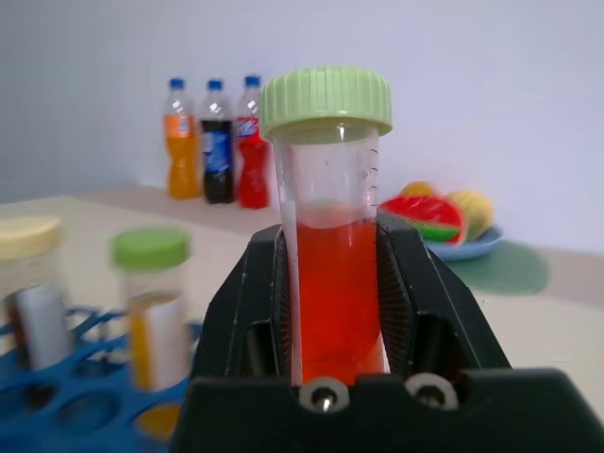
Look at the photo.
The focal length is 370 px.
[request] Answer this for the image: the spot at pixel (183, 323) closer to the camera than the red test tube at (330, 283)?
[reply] Nope
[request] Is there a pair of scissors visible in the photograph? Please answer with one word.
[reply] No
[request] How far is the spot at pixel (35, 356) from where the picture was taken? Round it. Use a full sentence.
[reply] The estimated depth of the spot at pixel (35, 356) from the camera is 7 in.
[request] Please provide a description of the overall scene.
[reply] A black gripper holds a clear, capped tube containing red liquid above a pale table. To the left, a blue rack holds other capped tubes, and three bottles of coloured drinks stand in the background. A dish of what appears to be fruit, including a red piece resembling watermelon, rests further back on the right.
